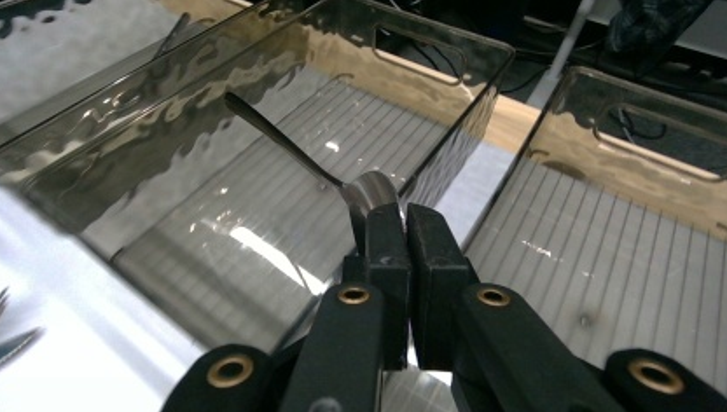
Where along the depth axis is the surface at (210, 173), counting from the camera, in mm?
282 millimetres.

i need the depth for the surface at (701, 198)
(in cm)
26 centimetres.

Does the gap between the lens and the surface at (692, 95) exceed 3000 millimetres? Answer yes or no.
No.

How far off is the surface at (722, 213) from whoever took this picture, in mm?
257 millimetres.

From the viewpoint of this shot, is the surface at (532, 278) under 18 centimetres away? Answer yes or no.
No.

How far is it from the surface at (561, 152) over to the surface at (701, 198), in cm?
9 centimetres.

